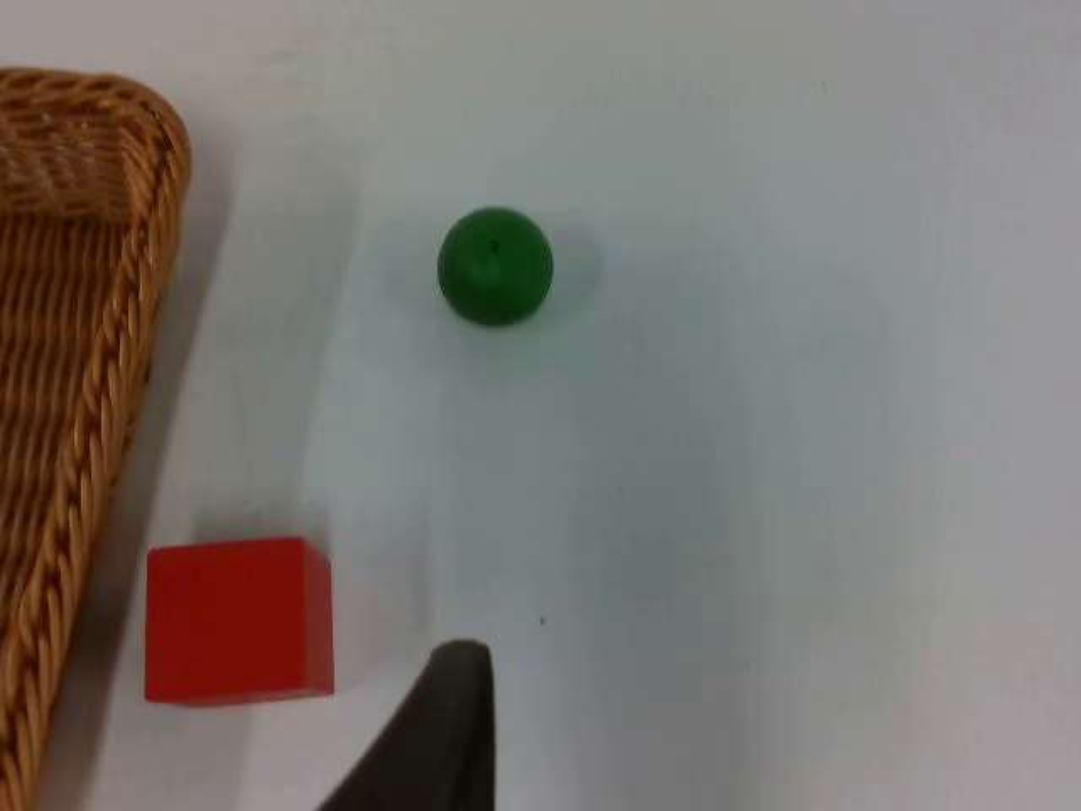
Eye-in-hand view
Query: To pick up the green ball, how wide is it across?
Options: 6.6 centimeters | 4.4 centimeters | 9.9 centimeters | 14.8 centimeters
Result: 4.4 centimeters
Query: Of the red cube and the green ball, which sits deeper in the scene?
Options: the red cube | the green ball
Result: the green ball
